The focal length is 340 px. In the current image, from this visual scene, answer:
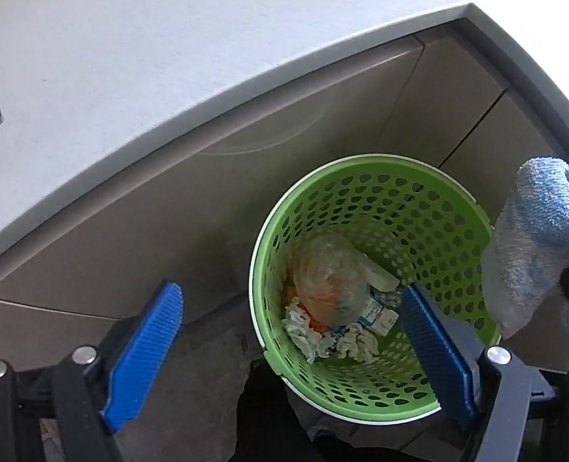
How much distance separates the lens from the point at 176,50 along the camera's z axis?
0.581ft

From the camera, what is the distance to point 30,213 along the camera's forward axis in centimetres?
14.9

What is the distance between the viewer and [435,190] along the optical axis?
1.128 ft

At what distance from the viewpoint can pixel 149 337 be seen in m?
0.090

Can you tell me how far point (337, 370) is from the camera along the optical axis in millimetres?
458

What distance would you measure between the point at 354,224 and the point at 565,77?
34.5 centimetres

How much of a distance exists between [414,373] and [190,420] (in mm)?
785

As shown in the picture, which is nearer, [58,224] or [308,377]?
[58,224]

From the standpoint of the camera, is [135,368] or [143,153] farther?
[143,153]

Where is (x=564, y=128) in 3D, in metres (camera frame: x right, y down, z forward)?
(0.240, -0.082, 0.203)

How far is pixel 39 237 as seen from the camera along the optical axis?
0.189 m

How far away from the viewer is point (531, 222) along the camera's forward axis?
5.24 inches

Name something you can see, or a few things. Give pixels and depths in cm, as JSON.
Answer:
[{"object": "bin", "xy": [378, 176], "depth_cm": 35.5}, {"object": "counter", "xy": [187, 11], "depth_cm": 18.9}]

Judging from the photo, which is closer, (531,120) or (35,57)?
(35,57)

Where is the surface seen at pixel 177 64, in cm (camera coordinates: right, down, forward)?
(-6.4, -9.7, 17.3)

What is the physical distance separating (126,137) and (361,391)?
0.342m

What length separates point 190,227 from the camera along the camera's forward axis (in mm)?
320

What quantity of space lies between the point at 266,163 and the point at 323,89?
87mm
